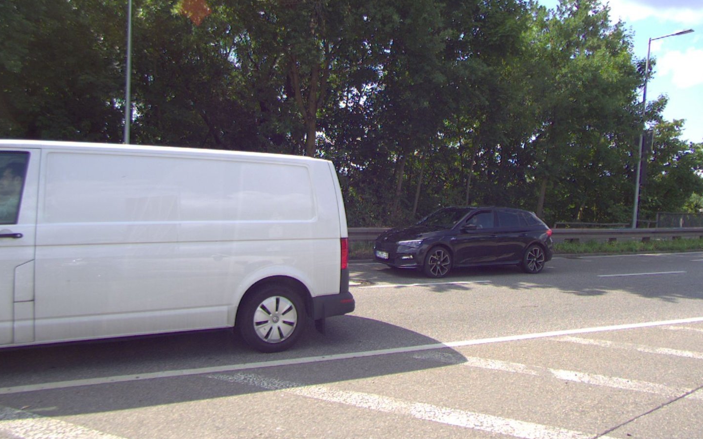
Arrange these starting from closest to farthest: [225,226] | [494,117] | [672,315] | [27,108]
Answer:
[225,226] < [672,315] < [27,108] < [494,117]

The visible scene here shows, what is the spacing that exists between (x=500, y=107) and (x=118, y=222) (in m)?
13.8

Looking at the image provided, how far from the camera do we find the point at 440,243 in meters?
10.1

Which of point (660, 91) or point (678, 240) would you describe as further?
point (660, 91)

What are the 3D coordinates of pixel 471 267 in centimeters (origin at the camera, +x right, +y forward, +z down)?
(268, 1106, 104)

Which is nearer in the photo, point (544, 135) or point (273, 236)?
point (273, 236)

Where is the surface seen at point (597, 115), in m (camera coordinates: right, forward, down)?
(9.63, 19.33, -3.96)

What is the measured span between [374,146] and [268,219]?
40.8ft

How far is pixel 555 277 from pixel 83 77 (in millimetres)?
12237

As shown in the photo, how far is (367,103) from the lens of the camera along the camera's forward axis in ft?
65.3

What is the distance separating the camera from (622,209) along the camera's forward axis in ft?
79.4

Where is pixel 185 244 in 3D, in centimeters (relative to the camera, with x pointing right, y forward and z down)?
(-149, 428, 22)

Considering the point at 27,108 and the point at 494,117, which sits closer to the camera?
the point at 27,108

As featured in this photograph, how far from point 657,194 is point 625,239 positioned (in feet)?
58.2

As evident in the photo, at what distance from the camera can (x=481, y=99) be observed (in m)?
14.1

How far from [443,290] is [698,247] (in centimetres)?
1510

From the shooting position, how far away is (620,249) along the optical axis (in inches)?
658

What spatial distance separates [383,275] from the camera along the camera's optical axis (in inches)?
383

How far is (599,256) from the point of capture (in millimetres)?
14690

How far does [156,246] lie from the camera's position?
164 inches

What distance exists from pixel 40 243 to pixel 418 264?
8.70 m

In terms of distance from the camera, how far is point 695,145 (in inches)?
997

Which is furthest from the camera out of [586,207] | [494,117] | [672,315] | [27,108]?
[586,207]
